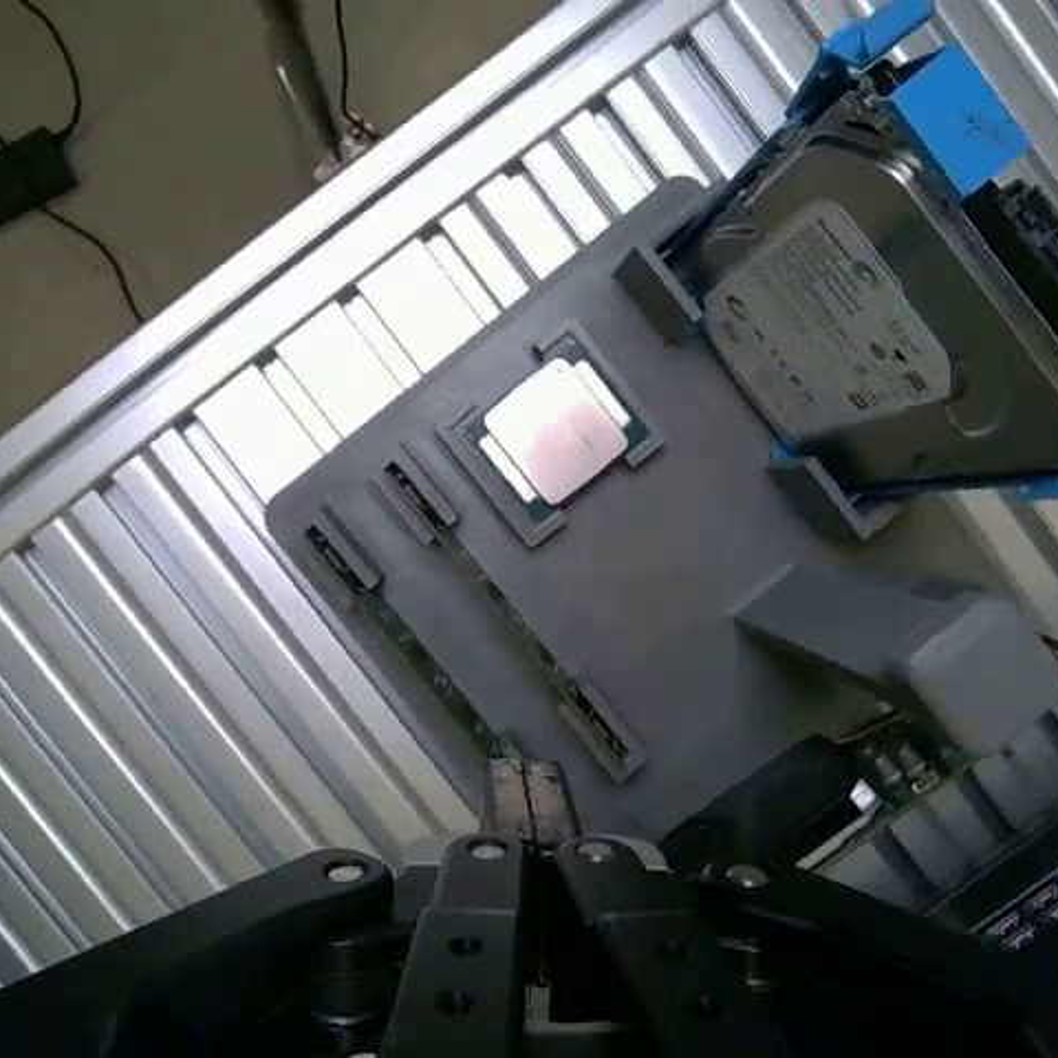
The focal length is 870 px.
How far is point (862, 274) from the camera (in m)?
0.211
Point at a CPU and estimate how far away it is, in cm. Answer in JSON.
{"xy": [556, 430], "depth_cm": 31.2}
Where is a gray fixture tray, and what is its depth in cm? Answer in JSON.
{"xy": [693, 571], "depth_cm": 32.7}
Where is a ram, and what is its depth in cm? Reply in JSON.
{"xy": [446, 686], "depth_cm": 32.9}
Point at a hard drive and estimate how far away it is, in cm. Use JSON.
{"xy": [871, 331], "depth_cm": 22.4}
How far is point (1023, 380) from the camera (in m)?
0.188
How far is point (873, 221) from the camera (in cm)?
19.5
